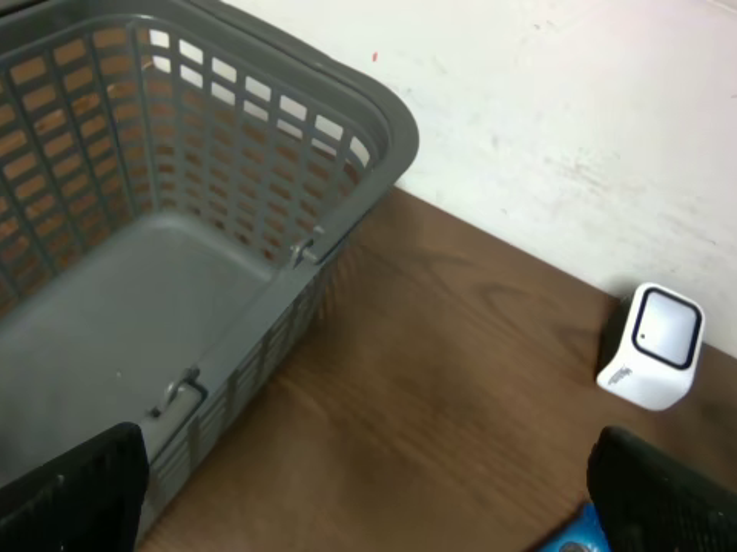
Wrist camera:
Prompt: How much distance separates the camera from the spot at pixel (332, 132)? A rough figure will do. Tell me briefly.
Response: Somewhere near 0.42 m.

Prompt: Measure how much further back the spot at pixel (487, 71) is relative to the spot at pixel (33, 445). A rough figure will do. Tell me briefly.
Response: My estimate is 0.14 m.

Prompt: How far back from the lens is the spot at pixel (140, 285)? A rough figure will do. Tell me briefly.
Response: Around 0.52 m.

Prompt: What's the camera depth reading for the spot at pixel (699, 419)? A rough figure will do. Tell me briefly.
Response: 0.60 m.

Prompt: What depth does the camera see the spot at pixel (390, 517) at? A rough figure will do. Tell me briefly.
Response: Depth: 0.46 m.

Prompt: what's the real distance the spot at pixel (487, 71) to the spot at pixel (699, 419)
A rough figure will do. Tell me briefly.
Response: Looks like 0.48 m.

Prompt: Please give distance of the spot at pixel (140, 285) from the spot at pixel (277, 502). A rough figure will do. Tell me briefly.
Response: I get 0.26 m.

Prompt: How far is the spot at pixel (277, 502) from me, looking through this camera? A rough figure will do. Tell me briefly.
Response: It's about 0.45 m away.

